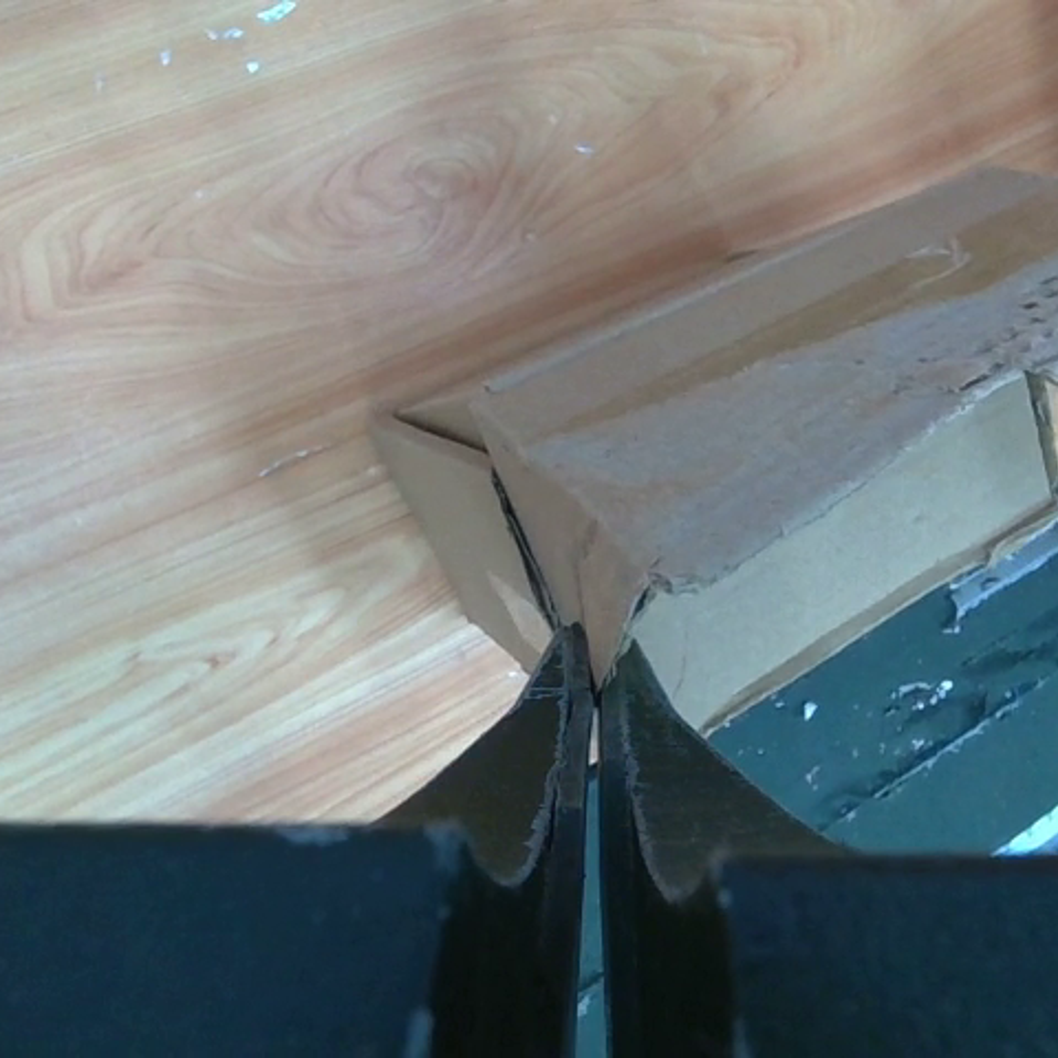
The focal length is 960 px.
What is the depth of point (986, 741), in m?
0.34
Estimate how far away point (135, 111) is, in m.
0.21
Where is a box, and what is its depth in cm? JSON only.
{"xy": [763, 452], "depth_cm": 12.3}
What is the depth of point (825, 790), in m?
0.32
